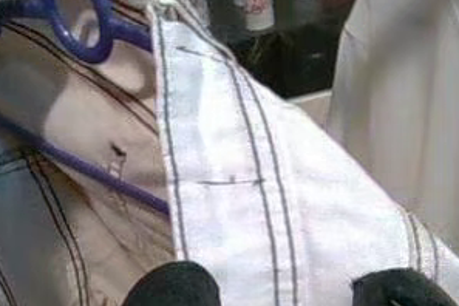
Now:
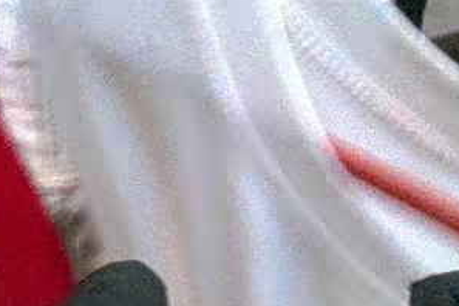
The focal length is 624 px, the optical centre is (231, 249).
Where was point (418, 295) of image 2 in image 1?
on the gripper
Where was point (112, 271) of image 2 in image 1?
on the gripper
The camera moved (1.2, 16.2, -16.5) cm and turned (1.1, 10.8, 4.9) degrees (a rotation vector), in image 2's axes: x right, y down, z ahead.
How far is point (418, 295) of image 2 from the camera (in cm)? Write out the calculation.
Match in image 1: it moves with the camera, so can't triangulate
Estimated depth: about 10.0 cm
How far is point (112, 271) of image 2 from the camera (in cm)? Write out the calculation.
Match in image 1: it moves with the camera, so can't triangulate
Estimated depth: about 9.5 cm
